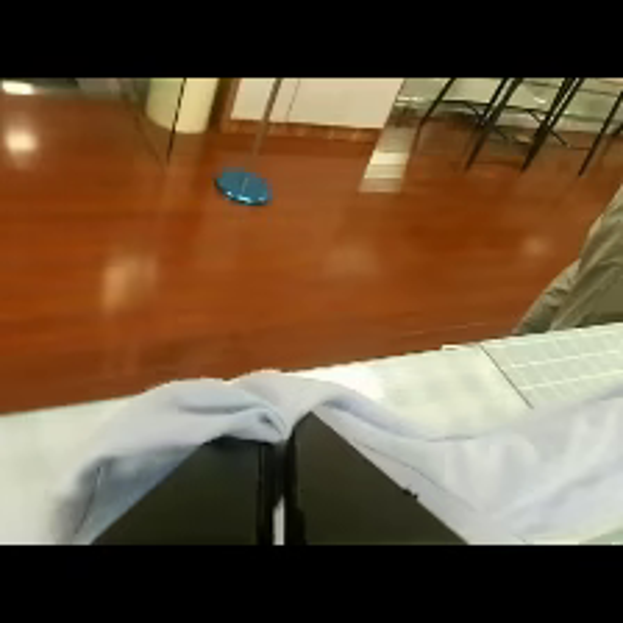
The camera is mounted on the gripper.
1. What depth would a depth sensor at the camera report for the surface at 618,343?
1.27 meters.
2. What depth does the camera see the surface at 610,346 at?
1.25 meters.
3. what is distance of the surface at 440,421 to the camera
0.96 meters.
